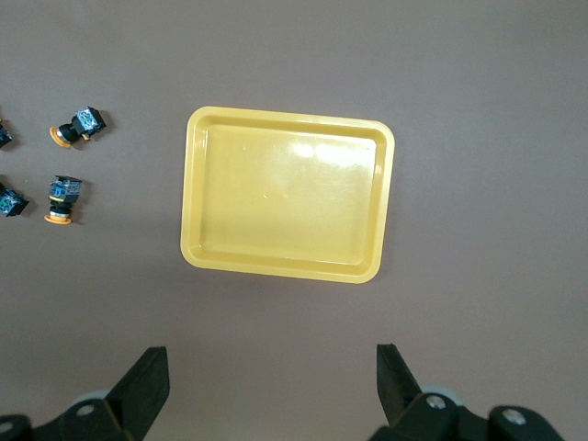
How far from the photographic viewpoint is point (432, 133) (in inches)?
22.86

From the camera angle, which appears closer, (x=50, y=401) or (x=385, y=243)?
(x=385, y=243)

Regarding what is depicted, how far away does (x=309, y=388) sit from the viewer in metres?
0.638

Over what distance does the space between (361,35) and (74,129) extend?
1.617 ft

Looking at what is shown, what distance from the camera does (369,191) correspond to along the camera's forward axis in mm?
596

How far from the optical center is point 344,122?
56.4 centimetres

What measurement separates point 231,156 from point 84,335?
0.425m

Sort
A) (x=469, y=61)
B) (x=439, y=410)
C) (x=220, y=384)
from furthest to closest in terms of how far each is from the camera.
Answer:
(x=220, y=384) → (x=469, y=61) → (x=439, y=410)

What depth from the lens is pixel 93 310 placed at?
640mm

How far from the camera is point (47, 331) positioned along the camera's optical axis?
64.8 centimetres

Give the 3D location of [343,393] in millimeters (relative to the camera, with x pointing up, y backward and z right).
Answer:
(-309, -636, 85)

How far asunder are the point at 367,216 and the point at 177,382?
0.456 metres

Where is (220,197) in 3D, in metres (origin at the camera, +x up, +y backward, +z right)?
(0.041, -0.608, -0.130)

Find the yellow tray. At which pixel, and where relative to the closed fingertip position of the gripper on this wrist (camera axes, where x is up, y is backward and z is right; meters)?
[286, 201], offset (0.094, -0.440, -0.006)

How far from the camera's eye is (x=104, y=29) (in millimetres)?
584

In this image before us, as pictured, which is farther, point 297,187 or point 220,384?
point 220,384

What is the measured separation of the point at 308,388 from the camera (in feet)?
2.092

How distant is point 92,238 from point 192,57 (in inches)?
14.14
